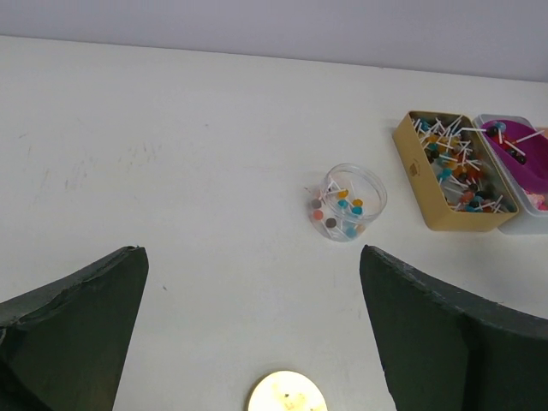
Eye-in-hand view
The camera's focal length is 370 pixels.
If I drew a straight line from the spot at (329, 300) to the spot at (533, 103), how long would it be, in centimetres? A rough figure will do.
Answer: around 66 cm
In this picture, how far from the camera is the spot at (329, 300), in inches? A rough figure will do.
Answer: around 18 in
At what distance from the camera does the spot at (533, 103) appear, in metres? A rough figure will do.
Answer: around 0.78 m
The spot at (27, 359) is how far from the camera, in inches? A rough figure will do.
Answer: around 3 in
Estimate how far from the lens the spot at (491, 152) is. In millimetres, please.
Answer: around 578 mm
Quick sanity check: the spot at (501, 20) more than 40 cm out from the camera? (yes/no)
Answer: yes
